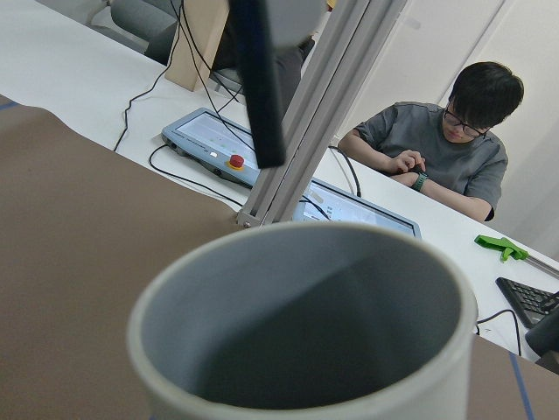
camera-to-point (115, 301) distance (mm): 390
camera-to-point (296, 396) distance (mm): 154
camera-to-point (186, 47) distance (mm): 1095
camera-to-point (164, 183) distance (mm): 573
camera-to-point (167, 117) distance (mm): 973
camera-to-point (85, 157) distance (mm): 548
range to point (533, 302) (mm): 918
